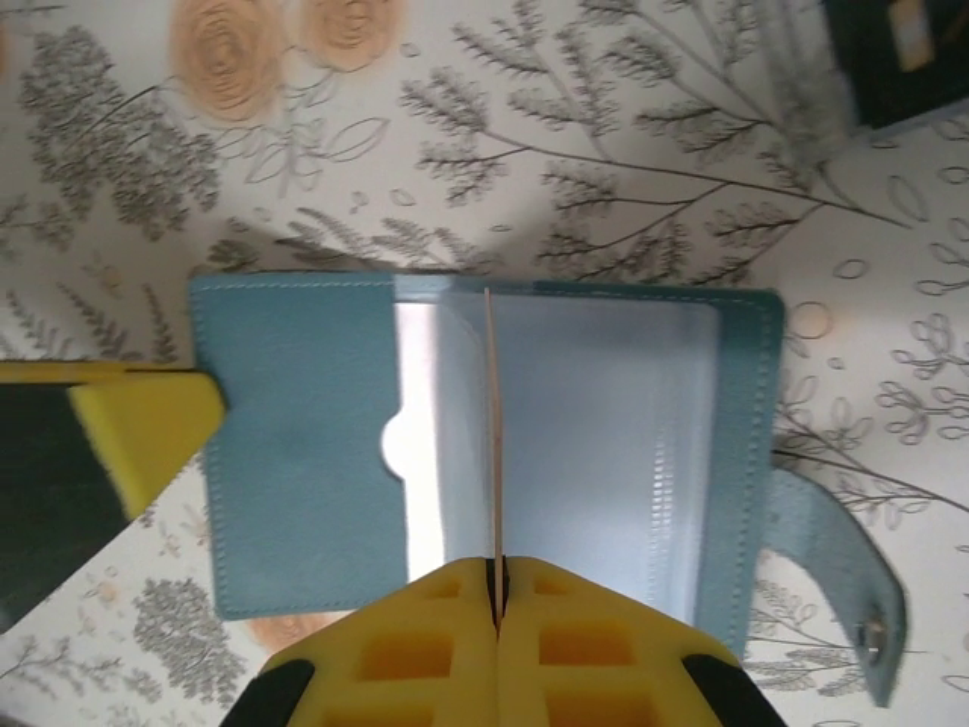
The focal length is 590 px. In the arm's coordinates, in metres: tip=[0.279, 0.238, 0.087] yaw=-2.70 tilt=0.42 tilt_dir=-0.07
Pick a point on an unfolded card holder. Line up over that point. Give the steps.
Unfolded card holder: at (295, 455)
Where the gripper would land: (580, 451)
Gap right in the image ≈ -0.084 m
Gap up in the image ≈ -0.009 m
Image right, in the arm's axes = (cos(yaw), sin(yaw)) = (cos(-2.70), sin(-2.70)) = (-0.904, -0.427)
Image up, in the arm's axes = (-sin(yaw), cos(yaw)) = (0.427, -0.904)
Move = gap right × image right + gap up × image up = -0.084 × (-0.904, -0.427) + (-0.009) × (0.427, -0.904) = (0.072, 0.044) m
Target = tip + move = (0.279, 0.238) + (0.072, 0.044) = (0.351, 0.282) m
Distance to move = √(0.072² + 0.044²) = 0.084 m
Lined up before moving (within 0.02 m)? 0.084 ≥ 0.02, so no
